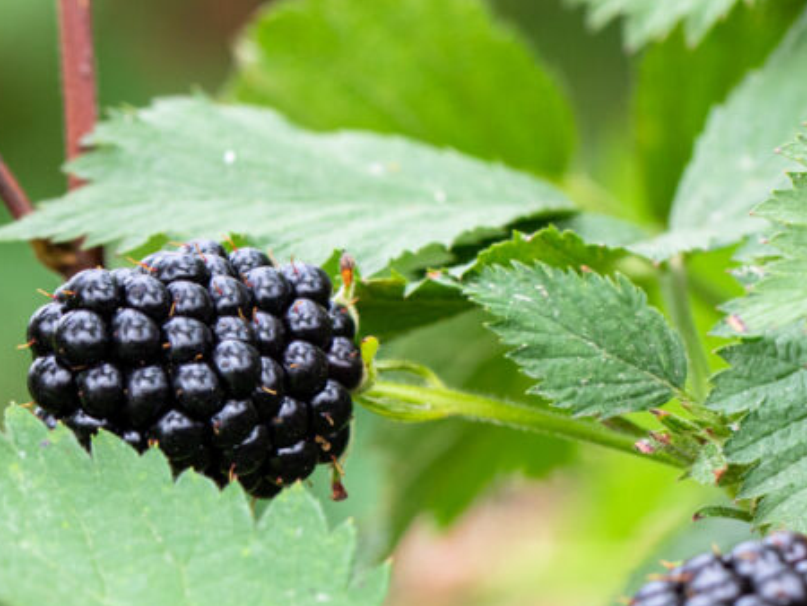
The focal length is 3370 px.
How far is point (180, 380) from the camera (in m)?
0.233
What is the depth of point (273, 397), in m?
0.237
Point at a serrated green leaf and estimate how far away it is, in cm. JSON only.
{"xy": [140, 572], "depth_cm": 22.6}
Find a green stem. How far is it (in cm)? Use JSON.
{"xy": [504, 415], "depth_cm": 24.9}
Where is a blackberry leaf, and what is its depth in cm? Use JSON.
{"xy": [282, 187], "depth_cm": 26.3}
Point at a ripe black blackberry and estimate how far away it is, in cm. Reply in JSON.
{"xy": [203, 361], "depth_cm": 23.3}
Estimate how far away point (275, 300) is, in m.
0.239
